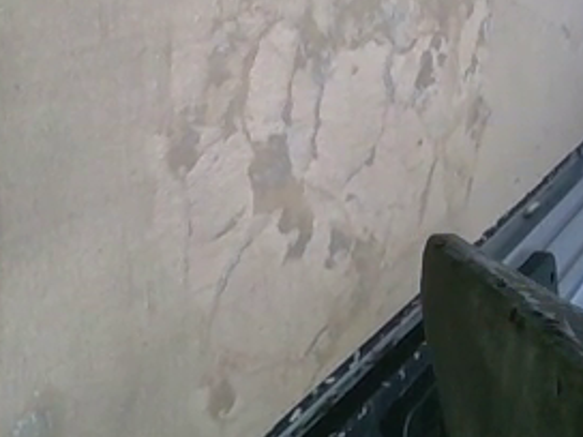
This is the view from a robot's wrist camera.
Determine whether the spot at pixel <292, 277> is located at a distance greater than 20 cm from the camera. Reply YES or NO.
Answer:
YES
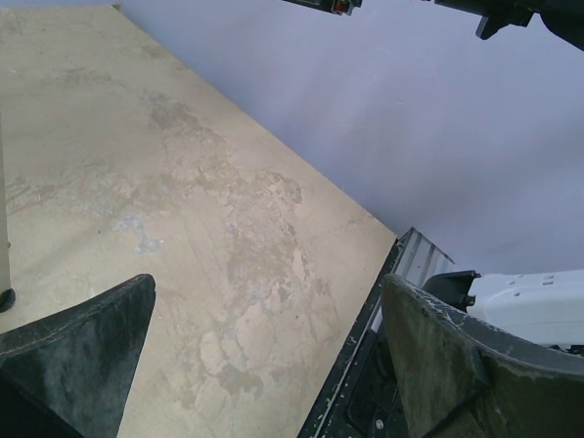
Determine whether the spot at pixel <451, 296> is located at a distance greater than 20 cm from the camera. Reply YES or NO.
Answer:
YES
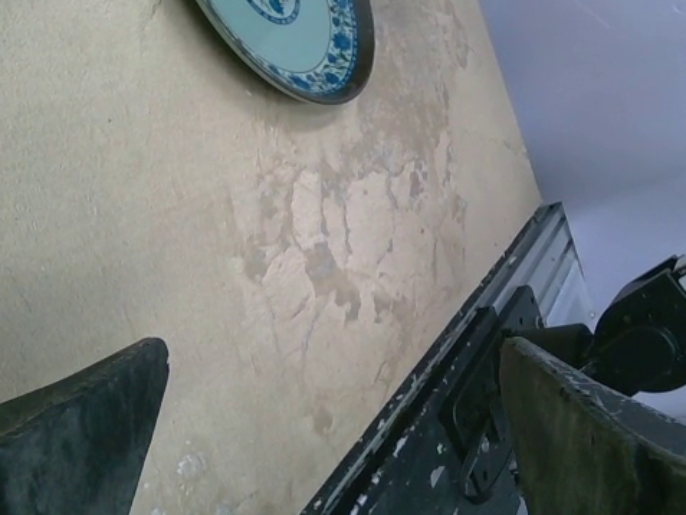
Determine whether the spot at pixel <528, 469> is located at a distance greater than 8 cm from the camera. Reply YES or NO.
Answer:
YES
